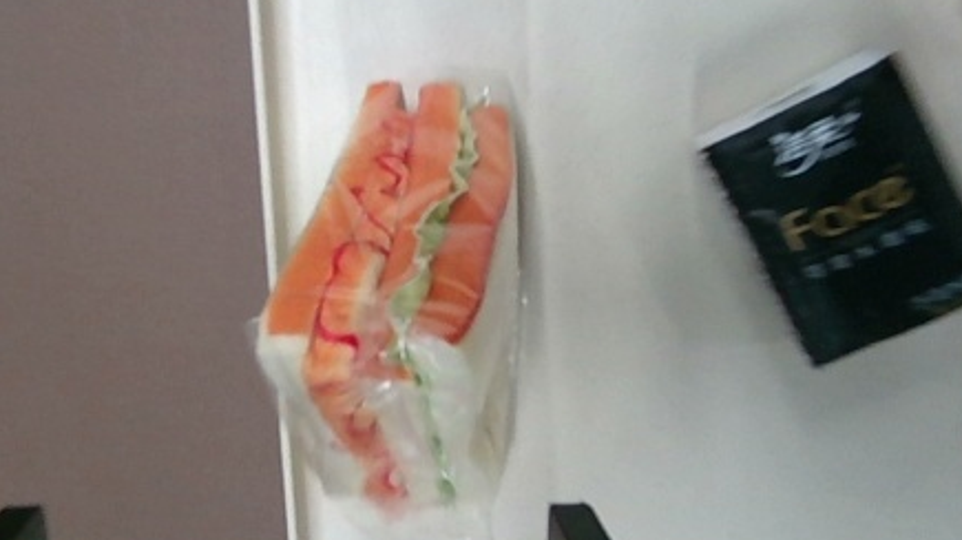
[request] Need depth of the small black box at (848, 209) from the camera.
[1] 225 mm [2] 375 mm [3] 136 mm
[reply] [1]
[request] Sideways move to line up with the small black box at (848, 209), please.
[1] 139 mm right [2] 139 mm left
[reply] [1]
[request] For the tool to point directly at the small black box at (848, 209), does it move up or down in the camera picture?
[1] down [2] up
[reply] [2]
